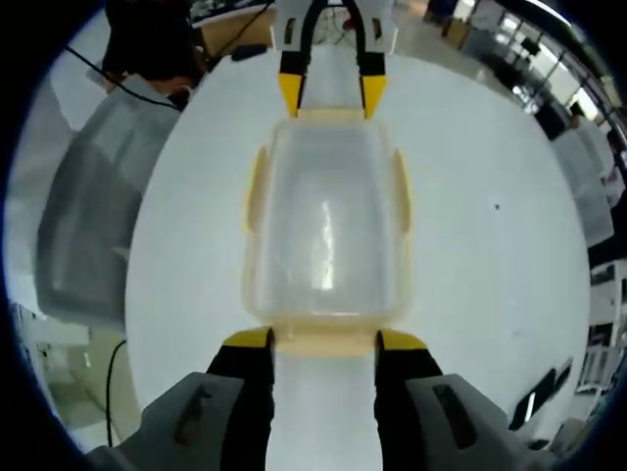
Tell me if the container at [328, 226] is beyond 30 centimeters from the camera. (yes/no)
No

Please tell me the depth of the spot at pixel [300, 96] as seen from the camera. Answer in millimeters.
157

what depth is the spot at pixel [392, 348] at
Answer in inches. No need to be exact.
3

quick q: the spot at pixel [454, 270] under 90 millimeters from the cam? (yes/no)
No

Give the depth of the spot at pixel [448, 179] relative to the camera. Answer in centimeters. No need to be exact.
26

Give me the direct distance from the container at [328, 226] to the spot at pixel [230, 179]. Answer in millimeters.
159

